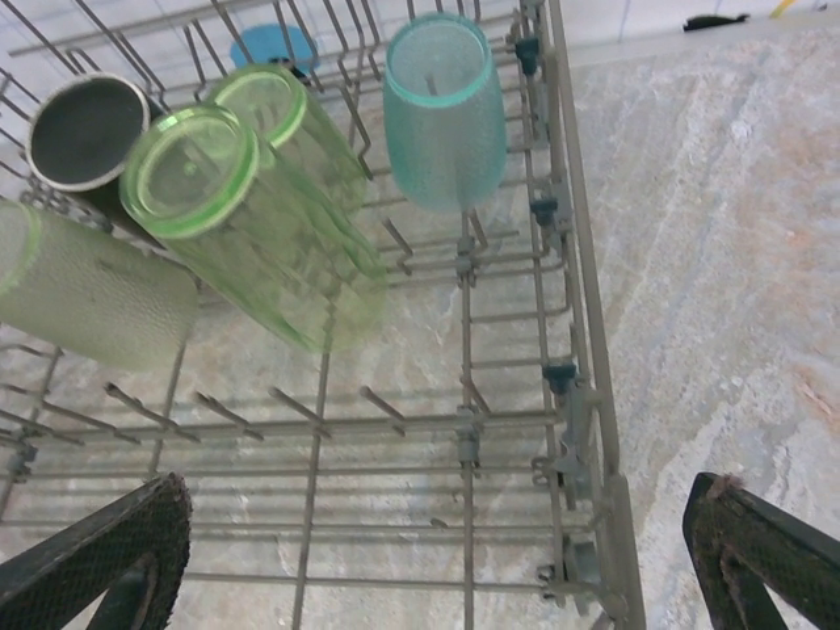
If the teal tumbler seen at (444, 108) were knocked directly away from the black mug, would it slide toward the left or right edge of the picture?
right
Told to pick the object farther left in the photo, which should the robot choose: the black mug or the teal tumbler?
the black mug
